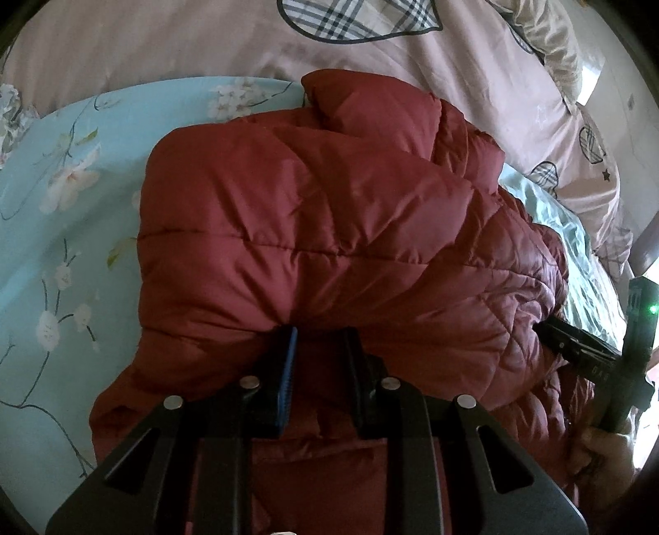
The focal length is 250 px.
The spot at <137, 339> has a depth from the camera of 12.2 centimetres.
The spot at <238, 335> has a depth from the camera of 10.0 centimetres.
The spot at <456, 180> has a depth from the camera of 13.0 centimetres.
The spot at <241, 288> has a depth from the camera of 9.7 centimetres.
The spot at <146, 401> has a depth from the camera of 7.9 centimetres.
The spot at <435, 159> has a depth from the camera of 21.7 centimetres.
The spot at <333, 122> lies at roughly 18.3 centimetres from the camera.
